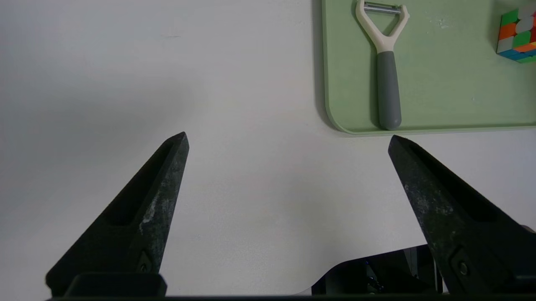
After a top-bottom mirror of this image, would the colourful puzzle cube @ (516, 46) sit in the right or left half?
right
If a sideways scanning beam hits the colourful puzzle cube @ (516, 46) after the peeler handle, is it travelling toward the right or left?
right
